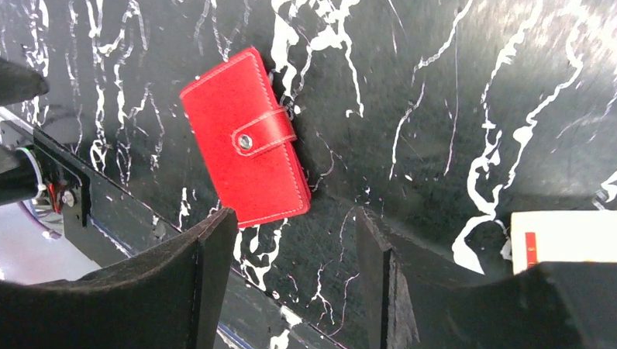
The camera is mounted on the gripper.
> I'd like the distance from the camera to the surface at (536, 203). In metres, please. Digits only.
0.155
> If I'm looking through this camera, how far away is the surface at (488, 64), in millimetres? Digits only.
153
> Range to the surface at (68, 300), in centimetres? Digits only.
4.5
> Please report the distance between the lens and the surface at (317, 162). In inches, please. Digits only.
8.4
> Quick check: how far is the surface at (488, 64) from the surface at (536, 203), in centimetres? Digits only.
6.9
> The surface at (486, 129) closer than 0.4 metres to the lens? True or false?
true
